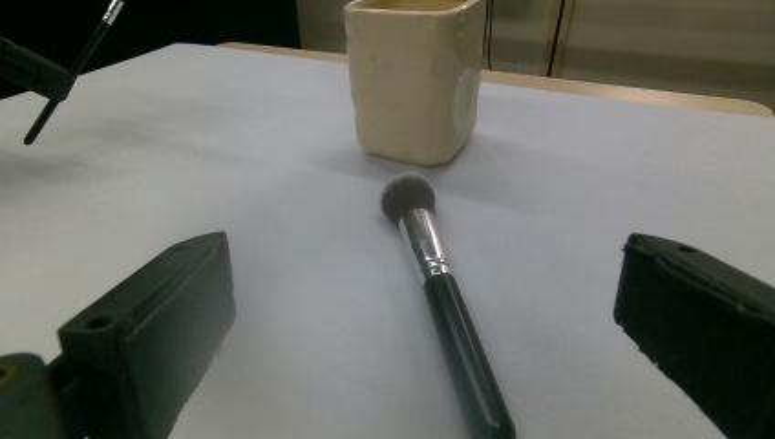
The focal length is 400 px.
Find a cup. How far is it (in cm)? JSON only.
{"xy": [412, 37], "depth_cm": 24.1}
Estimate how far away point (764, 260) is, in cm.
20.9
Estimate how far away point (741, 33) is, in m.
1.106
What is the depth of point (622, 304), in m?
0.089
